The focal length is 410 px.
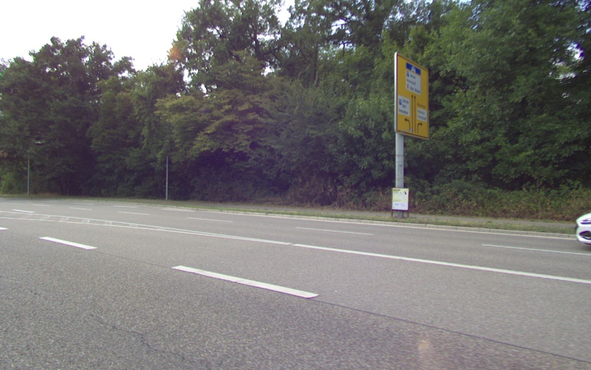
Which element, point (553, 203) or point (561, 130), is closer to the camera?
point (553, 203)

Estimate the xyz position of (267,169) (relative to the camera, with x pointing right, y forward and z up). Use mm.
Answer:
(-2027, 29270, 1071)

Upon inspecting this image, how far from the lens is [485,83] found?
23.3m

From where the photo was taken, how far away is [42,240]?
34.3ft

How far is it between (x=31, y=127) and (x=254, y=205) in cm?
2882

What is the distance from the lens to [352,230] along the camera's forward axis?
13.8m

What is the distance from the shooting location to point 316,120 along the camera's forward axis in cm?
2515

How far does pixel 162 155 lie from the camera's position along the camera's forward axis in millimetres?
31763

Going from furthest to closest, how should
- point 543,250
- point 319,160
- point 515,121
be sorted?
point 319,160, point 515,121, point 543,250

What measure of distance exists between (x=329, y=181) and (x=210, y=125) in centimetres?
1016

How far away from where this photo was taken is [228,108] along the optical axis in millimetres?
27935

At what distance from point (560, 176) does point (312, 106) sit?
1231 cm

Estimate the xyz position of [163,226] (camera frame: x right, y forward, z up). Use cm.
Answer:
(-477, 1444, -147)

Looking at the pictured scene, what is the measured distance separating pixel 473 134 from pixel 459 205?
352 centimetres

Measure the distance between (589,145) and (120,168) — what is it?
38.3m

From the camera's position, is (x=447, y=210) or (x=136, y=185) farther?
(x=136, y=185)

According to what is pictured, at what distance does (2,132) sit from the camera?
37458mm

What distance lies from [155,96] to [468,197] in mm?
24863

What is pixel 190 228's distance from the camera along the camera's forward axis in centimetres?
1414

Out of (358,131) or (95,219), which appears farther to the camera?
(358,131)

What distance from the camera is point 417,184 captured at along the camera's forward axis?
72.6ft

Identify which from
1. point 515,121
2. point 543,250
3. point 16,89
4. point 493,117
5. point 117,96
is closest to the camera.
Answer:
point 543,250

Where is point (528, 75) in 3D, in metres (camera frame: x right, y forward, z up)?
(10.70, 19.74, 4.93)
